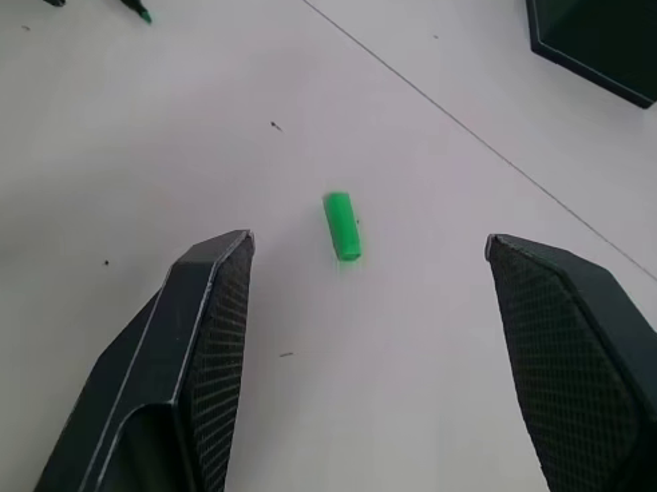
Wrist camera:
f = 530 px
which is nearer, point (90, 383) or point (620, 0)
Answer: point (90, 383)
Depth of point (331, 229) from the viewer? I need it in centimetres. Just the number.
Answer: 21.4
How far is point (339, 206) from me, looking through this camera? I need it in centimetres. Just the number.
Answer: 21.6
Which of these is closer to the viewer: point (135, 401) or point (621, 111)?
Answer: point (135, 401)
